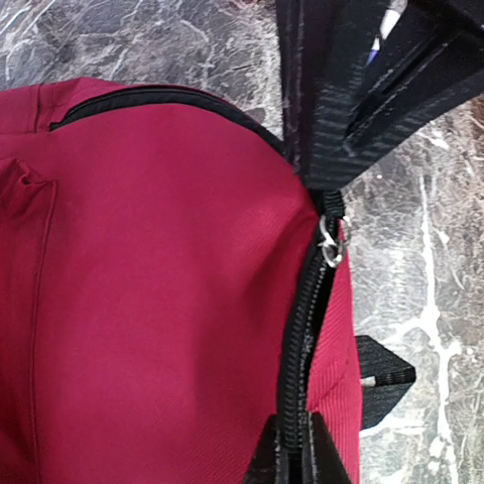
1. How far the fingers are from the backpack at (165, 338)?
7 cm.
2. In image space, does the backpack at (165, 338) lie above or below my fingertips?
Above.
